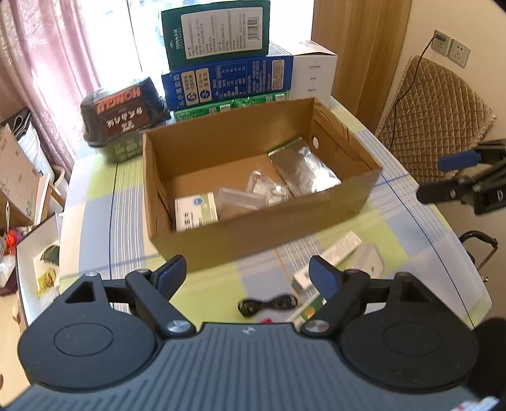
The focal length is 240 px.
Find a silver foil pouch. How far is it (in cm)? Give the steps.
Location: (304, 169)
Edges: (284, 181), (319, 159)
Size in pixels = √((319 − 284)² + (181 − 159)²) = 41 px
Real size ≈ 7.7 cm
Distance = focal length × real size ÷ size in pixels = 240 × 7.7 ÷ 41 = 45.1 cm
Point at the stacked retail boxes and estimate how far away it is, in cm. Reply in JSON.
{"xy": [228, 79], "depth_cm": 43.7}
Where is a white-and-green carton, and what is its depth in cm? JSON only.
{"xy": [196, 212], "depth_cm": 39.4}
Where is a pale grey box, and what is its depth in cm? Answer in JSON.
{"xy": [368, 262], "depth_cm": 31.0}
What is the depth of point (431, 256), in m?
0.351
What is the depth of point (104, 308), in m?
0.061
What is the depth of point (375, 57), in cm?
70.6
